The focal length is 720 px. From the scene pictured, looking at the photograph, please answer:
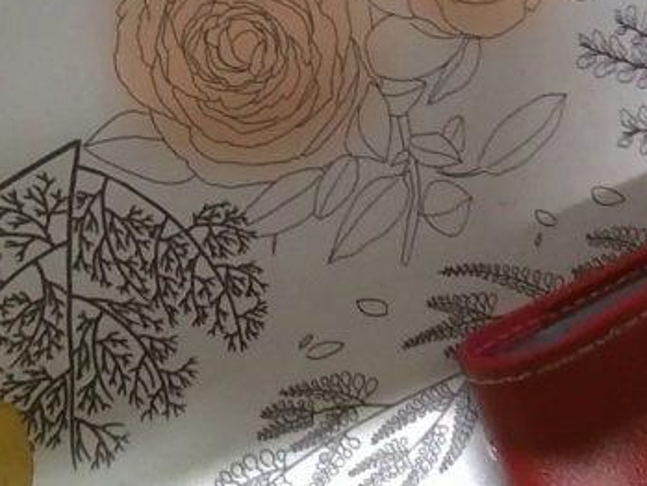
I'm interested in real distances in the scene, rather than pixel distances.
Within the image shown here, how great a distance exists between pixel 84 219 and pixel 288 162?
3.1 centimetres

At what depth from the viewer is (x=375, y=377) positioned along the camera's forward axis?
0.12 meters

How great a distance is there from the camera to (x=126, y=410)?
11.3 centimetres

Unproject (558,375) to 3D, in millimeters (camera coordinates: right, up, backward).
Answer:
(35, -20, -109)

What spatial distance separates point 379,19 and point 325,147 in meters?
0.02

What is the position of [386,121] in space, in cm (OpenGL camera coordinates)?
(1.0, 2.0, -11.6)

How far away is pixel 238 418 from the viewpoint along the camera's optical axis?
11.7 centimetres

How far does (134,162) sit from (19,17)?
0.03 m

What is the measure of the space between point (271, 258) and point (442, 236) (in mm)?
29

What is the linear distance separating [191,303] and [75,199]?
2.3 cm

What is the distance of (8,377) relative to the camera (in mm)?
109

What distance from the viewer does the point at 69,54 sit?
10.4cm

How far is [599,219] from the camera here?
5.04 inches

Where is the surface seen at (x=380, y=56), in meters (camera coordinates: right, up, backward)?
(0.009, 0.030, -0.115)

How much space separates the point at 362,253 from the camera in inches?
4.66

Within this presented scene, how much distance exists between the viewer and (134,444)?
0.375 ft

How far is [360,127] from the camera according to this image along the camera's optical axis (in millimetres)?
115

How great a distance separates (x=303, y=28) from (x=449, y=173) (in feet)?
0.11
